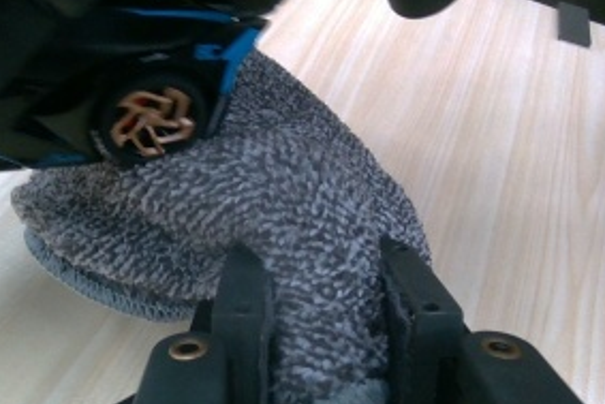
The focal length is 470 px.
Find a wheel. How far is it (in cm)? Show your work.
Location: (152, 112)
Edge pixels: (92, 137), (203, 98)
Size in pixels = sqrt((203 - 92)^2 + (137 - 98)^2) = 118 px
True size ≈ 2.2 cm
Depth = focal length * true size / size in pixels = 470 * 2.2 / 118 = 8.8 cm
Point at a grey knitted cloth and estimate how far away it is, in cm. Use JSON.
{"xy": [281, 187], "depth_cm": 9.0}
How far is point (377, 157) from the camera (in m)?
0.221
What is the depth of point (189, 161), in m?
0.090
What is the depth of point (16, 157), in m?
0.079
